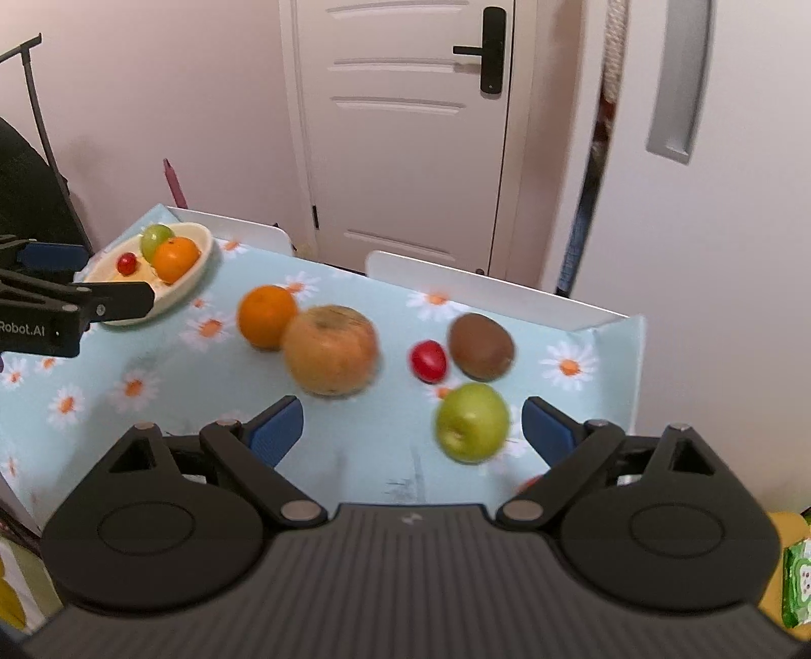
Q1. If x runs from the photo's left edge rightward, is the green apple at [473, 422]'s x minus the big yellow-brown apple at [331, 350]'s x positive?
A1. yes

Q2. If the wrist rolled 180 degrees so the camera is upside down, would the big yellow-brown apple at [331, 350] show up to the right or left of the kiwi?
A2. right

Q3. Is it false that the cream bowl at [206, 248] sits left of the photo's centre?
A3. no

